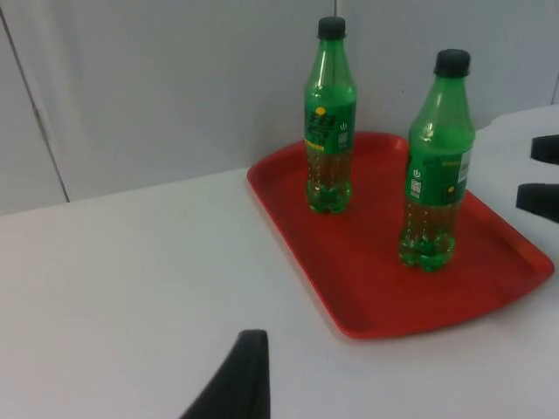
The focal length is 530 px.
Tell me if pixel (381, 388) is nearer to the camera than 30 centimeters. nope
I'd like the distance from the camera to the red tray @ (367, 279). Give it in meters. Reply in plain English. Along the camera's viewing axis, the red tray @ (367, 279) is 0.587 meters out.
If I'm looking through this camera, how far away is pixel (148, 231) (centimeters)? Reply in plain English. The estimated depth of pixel (148, 231) from the camera is 67.1 centimeters.
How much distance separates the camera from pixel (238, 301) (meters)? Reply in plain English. Pixel (238, 301) has a depth from the camera of 0.569 meters.
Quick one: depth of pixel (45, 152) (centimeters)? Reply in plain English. Pixel (45, 152) sits 67.1 centimeters from the camera.
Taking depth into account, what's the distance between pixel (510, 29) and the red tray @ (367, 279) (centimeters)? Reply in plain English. The distance separating pixel (510, 29) and the red tray @ (367, 279) is roughly 45.2 centimeters.
